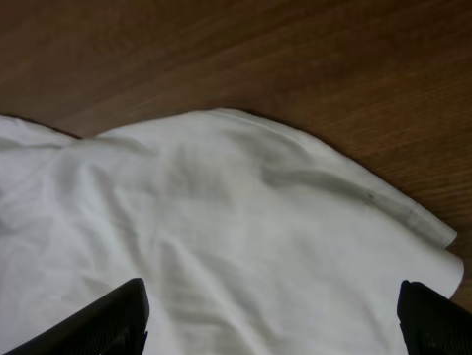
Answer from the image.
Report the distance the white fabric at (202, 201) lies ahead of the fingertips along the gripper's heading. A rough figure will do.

Something like 13 centimeters.

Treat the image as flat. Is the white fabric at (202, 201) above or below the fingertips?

In the image, the white fabric at (202, 201) is above the fingertips.

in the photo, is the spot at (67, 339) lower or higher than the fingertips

The spot at (67, 339) is lower in the photo.

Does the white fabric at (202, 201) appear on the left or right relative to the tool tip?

I'd say left.

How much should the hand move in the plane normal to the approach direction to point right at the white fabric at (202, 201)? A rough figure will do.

It's 6 centimeters to the left and 4 centimeters down in the gripper's frame.

